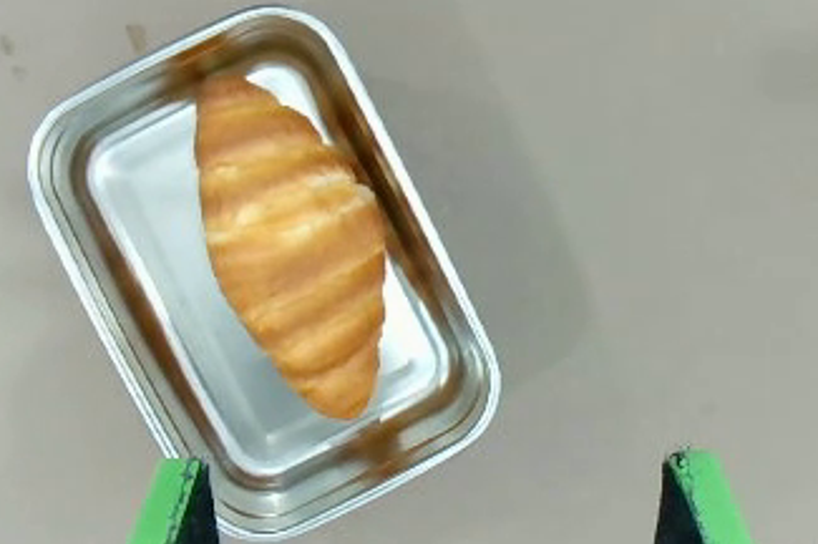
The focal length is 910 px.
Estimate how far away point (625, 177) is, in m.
0.399
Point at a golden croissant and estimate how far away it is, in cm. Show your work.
Position in the image: (293, 222)
Edges: (276, 99), (320, 410)
Span in the image = √((320 - 276)² + (410 - 99)²) = 314 px
Actual span ≈ 12.5 cm
Distance from the camera = focal length · actual span / span in the image = 910 · 12.5 / 314 = 36.2 cm
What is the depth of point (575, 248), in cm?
39.8
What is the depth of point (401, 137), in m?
0.386
